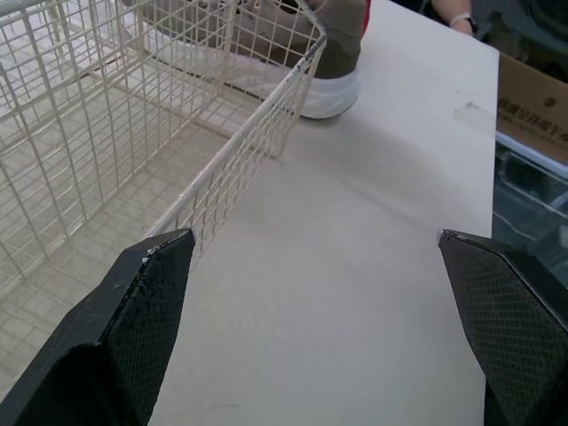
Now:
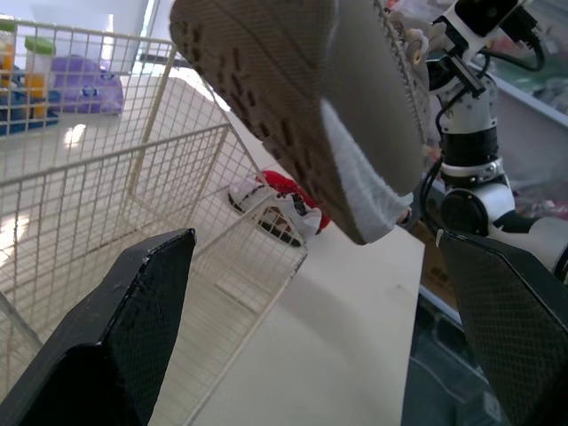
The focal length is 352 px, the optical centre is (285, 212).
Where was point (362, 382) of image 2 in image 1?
[434, 226]
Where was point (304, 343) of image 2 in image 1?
[347, 186]
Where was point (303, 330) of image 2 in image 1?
[344, 170]
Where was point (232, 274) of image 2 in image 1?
[235, 112]
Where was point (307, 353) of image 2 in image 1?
[353, 198]
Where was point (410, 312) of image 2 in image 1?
[489, 134]
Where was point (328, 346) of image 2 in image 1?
[382, 186]
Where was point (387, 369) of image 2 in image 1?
[466, 206]
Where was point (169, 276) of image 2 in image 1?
on the gripper
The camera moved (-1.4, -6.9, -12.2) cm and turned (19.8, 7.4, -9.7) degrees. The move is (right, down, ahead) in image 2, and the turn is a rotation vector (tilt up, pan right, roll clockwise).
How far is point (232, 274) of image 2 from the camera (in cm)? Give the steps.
Match in image 1: (235, 112)
Lens distortion: small
With the camera's turn undone = (235, 112) rotated by (-19.8, -7.4, 9.7) degrees = (198, 224)
Shift in y = 224 - 274 = -50 px
Pixels from centre = 224 - 212 = 12 px
Depth = (focal length · move down - pixels from centre · move ahead) / shift = (352 · (-6.9) - 12 · (-12.2)) / (-50) = (-2428.8 - (-146.4)) / (-50) = -2282.4 / (-50) = 45.6 cm
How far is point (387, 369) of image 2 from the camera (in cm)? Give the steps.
Match in image 1: (466, 206)
Lens distortion: small
With the camera's turn undone = (466, 206) rotated by (-19.8, -7.4, 9.7) degrees = (410, 356)
Shift in x = 410 - 387 = 23 px
Pixels from centre = 410 - 285 = 125 px
Depth = (focal length · move right - pixels from centre · move ahead) / shift = (352 · (-1.4) - 125 · (-12.2)) / 23 = (-492.8 - (-1525)) / 23 = 1032.2 / 23 = 44.9 cm
